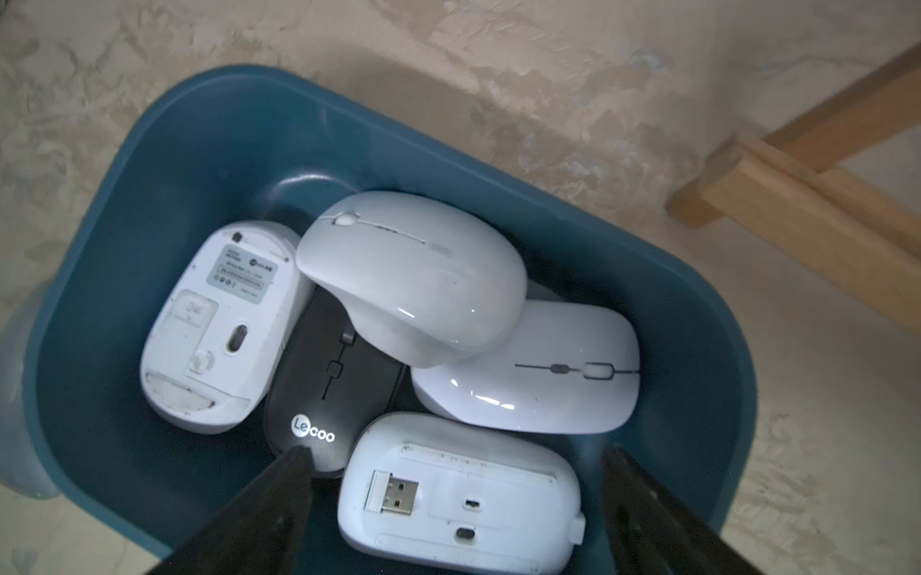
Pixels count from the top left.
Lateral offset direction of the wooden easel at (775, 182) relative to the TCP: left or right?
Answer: Right.
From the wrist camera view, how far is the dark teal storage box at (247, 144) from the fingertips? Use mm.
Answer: About 168 millimetres from the dark teal storage box at (247, 144).
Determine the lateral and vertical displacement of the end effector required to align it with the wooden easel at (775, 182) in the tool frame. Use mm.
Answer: The sideways and vertical offset from the gripper's axis to the wooden easel at (775, 182) is 117 millimetres to the right and 66 millimetres up.
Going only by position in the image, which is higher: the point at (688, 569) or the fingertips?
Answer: In the image, the fingertips appear higher than the point at (688, 569).
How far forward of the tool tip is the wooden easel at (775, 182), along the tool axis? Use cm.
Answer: Something like 6.0 centimetres.
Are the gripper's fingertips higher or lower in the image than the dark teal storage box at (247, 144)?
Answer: The gripper's fingertips are lower in the image.
